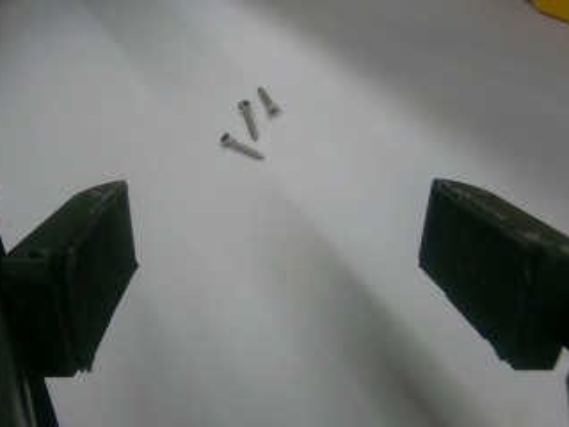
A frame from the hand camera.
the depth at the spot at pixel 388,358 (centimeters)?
13.3 cm
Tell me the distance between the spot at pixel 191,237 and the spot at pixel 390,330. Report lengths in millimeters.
91 mm
